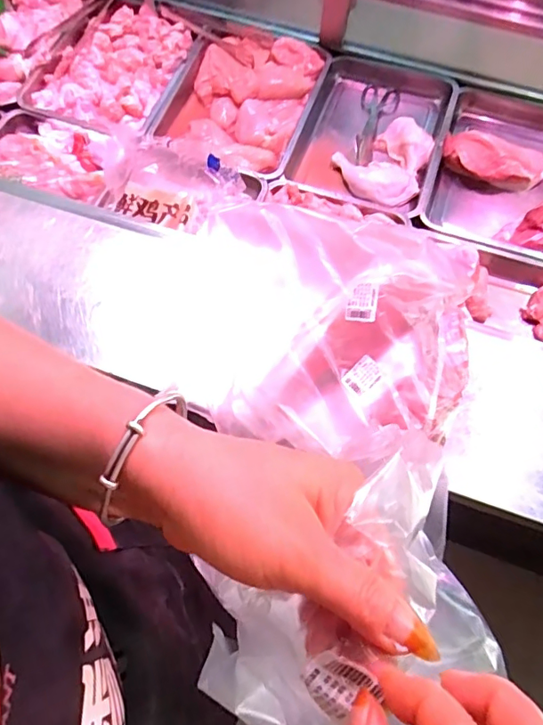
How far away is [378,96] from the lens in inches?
43.71

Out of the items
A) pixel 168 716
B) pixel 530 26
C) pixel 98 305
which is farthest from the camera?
pixel 530 26

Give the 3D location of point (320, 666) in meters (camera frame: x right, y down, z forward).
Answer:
(0.020, 0.125, 0.210)

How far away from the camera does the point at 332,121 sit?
1078 millimetres

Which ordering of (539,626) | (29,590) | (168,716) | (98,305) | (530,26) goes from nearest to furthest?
(29,590), (168,716), (98,305), (530,26), (539,626)

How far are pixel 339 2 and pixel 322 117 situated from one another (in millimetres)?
220

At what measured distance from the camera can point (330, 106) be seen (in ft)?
3.553

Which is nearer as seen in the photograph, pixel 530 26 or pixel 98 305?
pixel 98 305

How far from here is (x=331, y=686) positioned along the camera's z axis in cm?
21.0

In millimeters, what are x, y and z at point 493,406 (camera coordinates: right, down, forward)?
(237, 47, 542)

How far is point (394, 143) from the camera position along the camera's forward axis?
103.8 centimetres

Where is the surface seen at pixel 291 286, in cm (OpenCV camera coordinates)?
(2.4, -8.9, 59.6)

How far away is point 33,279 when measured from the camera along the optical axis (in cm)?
60.5

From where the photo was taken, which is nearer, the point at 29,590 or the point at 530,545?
the point at 29,590

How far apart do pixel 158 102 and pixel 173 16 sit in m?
0.235

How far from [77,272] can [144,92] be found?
0.635 m

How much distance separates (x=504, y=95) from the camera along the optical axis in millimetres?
1081

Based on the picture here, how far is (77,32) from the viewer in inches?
43.26

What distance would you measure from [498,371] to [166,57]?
3.214 feet

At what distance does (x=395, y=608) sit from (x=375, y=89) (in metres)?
1.169

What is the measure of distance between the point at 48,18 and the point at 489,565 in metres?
1.541

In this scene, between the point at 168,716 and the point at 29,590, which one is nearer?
the point at 29,590

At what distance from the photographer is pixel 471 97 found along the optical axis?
108.1cm
